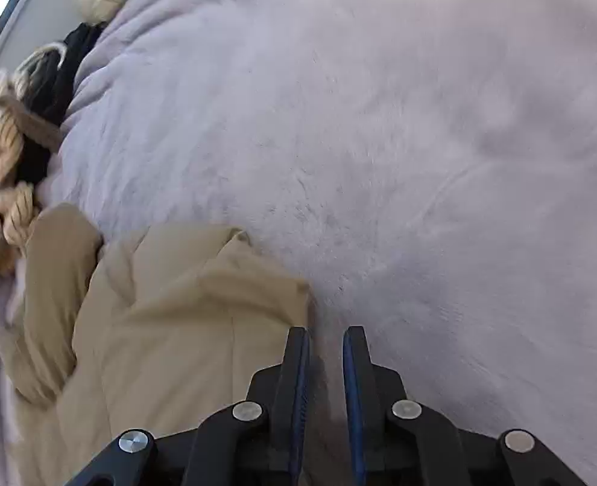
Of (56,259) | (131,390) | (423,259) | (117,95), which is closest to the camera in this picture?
(423,259)

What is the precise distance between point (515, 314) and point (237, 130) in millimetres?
186

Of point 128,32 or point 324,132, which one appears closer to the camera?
point 324,132

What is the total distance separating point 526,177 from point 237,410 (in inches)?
4.55

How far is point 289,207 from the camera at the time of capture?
179 millimetres

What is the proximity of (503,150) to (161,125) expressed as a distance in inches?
10.59

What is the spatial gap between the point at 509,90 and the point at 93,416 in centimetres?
27.7

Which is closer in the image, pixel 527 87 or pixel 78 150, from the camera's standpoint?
pixel 527 87

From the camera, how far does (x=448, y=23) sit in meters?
0.143

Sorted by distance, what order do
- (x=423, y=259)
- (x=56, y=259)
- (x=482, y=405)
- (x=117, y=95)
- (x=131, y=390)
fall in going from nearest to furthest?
(x=482, y=405)
(x=423, y=259)
(x=131, y=390)
(x=56, y=259)
(x=117, y=95)

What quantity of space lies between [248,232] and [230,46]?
17.2cm

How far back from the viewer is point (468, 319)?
4.52 inches

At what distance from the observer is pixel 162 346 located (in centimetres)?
15.9

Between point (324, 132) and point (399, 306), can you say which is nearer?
point (399, 306)

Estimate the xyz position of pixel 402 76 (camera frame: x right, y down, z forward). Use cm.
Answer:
(4.7, -7.6, 15.4)

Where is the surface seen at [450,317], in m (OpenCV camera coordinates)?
(0.052, 0.026, 0.119)

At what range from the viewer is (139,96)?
0.352 m

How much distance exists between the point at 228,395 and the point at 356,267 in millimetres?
72

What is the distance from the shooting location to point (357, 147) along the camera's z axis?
161 mm

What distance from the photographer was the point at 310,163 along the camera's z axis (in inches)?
6.99

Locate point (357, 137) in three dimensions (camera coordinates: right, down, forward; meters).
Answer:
(0.026, -0.048, 0.163)

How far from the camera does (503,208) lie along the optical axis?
0.115m

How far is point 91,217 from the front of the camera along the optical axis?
352mm
